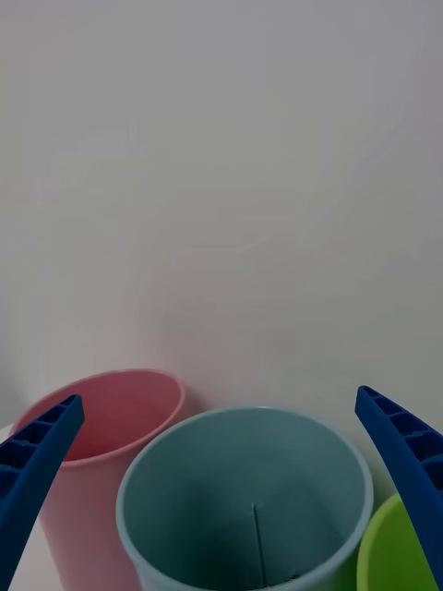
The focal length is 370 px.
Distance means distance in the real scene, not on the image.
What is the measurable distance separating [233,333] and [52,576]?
37.6 cm

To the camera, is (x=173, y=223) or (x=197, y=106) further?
(x=173, y=223)

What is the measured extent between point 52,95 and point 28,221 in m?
0.200

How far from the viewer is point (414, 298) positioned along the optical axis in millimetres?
236

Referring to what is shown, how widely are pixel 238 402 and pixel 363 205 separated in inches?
8.92

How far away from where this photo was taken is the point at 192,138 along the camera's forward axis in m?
0.313

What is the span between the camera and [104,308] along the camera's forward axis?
48.0 centimetres

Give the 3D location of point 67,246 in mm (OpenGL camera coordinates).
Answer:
(-206, 72, -497)

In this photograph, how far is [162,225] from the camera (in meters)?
0.366

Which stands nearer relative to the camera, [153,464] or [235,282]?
[153,464]

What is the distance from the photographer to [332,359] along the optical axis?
28.8 centimetres

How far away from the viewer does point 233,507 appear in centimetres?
32.7

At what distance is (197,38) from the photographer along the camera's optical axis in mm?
284

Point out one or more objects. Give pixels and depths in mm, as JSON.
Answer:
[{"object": "light blue bin", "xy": [244, 490], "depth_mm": 327}, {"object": "pink bin", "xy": [102, 434], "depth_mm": 436}]

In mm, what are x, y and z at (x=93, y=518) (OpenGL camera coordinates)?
(-103, -183, -298)

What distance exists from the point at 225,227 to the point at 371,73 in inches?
5.99

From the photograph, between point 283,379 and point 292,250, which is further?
point 283,379

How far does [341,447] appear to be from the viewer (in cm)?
26.5
